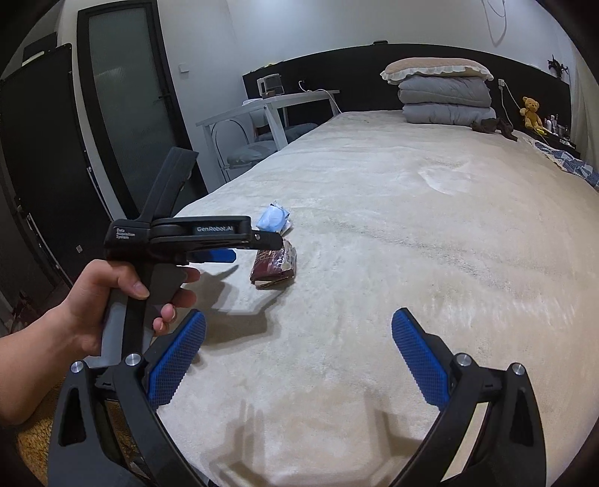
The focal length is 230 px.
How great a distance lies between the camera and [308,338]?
21.2 centimetres

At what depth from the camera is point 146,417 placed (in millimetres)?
40

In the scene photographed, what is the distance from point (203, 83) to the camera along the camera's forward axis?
1.417 m

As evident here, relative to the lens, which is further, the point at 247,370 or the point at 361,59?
the point at 361,59

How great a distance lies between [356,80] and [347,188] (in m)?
1.567

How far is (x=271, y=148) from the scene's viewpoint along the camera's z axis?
1350 mm

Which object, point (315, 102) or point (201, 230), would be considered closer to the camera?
point (201, 230)

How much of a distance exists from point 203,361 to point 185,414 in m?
0.064

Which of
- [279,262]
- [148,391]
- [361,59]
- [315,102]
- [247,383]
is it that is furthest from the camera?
[315,102]

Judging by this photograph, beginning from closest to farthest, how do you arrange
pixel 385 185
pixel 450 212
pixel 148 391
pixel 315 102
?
1. pixel 148 391
2. pixel 450 212
3. pixel 385 185
4. pixel 315 102

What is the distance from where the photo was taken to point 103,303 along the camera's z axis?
13.7 centimetres

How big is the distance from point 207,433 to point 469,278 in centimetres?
31.4

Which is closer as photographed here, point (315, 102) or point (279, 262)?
point (279, 262)

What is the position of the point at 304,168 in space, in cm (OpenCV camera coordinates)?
(2.1, -20.9, 57.7)

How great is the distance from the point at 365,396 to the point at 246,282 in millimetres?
199

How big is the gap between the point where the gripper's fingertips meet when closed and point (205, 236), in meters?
0.092

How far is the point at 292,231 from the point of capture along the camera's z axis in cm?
34.6

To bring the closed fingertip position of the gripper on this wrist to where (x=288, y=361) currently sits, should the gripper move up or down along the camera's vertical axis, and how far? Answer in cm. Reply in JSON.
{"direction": "down", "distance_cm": 6.9}

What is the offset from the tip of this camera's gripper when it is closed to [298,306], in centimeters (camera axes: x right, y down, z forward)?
(0.1, 2.7, 11.6)

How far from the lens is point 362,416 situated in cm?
14.2

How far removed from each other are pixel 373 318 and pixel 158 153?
168.2 centimetres

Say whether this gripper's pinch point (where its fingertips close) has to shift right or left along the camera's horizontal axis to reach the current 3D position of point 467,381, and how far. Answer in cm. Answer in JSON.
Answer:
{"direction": "right", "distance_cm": 5.5}

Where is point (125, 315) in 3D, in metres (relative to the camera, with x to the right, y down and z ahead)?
(-0.144, 0.056, 0.148)

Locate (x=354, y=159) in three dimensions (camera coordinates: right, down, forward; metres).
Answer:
(0.154, -0.240, 0.572)

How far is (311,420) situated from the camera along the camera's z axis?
0.150 m

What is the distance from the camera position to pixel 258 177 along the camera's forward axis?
23.14 inches

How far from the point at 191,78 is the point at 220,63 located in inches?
15.12
